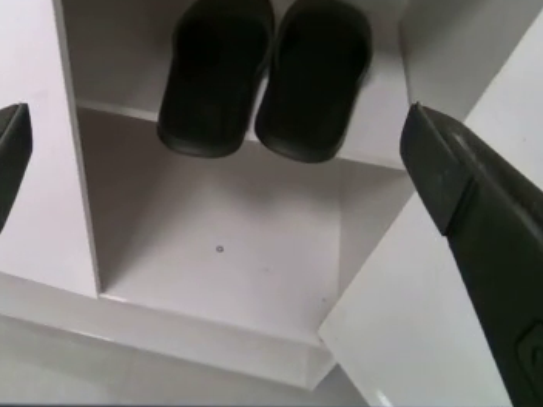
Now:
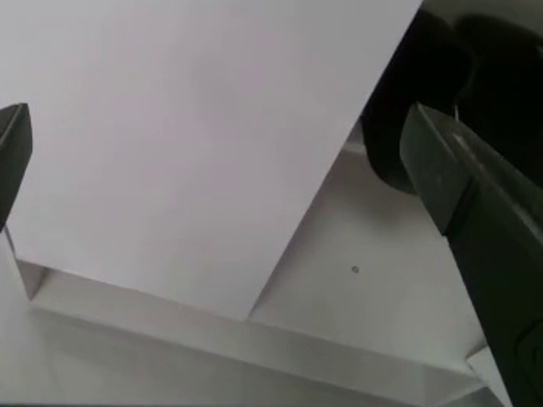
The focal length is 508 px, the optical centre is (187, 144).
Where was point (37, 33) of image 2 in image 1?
out of view
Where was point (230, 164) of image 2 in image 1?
hidden
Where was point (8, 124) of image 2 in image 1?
on the gripper
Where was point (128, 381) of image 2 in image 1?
[14, 364]
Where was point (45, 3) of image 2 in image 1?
out of view
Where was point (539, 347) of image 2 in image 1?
on the gripper
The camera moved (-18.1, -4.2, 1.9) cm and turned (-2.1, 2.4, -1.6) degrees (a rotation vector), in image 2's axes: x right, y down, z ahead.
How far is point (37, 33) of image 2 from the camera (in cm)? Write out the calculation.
Match in image 1: out of view, so can't triangulate
Estimated depth ~ 31.3 cm
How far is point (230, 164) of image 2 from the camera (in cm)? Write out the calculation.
Match in image 1: hidden, so can't triangulate
Estimated depth ~ 35.9 cm
